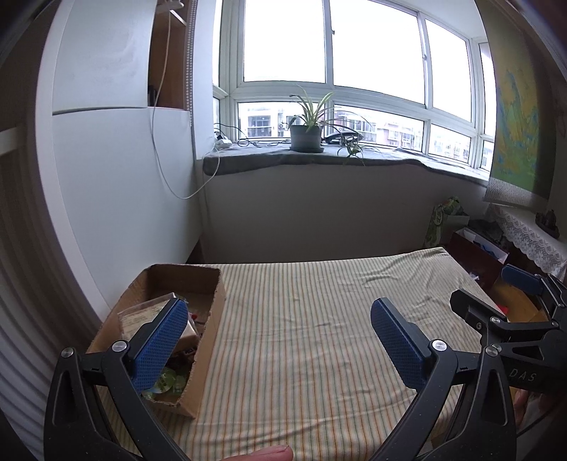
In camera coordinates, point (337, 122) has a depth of 1.412 meters.
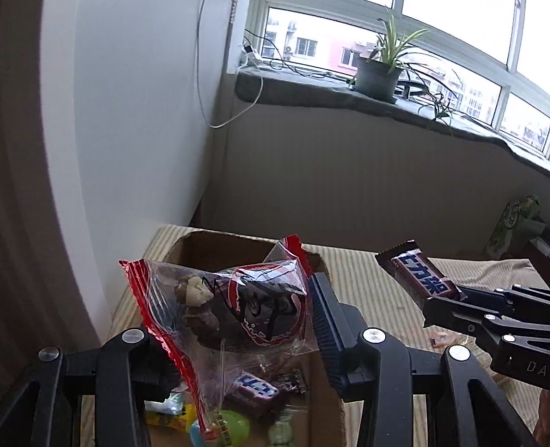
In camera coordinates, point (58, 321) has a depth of 0.225 meters.
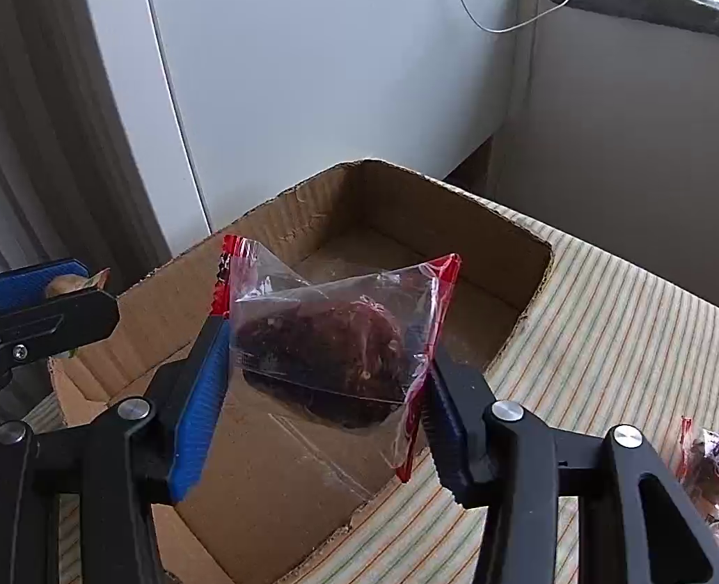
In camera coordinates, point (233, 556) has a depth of 0.179 meters.
